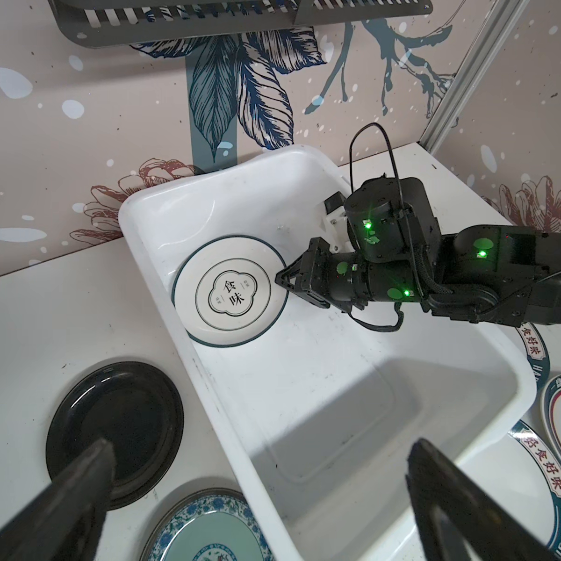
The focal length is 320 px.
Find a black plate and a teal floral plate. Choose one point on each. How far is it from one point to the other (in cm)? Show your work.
Black plate: pixel (122, 406), depth ~ 39.3 cm
Teal floral plate: pixel (210, 528), depth ~ 34.4 cm
Difference across the image ~ 15.8 cm
Depth difference = 39.3 - 34.4 = 4.9 cm
Total distance = sqrt(difference across the image**2 + depth difference**2) = sqrt(15.8**2 + 4.9**2) = 16.5 cm
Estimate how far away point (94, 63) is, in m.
0.373
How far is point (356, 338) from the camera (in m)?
0.486
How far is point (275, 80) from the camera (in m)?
0.513
